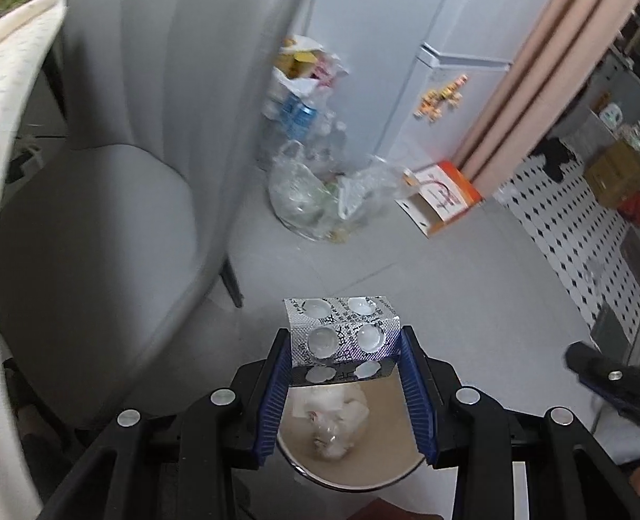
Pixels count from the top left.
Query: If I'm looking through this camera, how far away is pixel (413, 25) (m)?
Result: Approximately 0.615 m.
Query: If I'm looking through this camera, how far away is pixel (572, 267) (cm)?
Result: 121.4 cm.
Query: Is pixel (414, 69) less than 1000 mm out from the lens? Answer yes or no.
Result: Yes.
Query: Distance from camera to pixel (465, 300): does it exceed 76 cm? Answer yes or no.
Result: Yes.
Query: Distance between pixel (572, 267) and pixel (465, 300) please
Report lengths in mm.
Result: Approximately 753 mm.
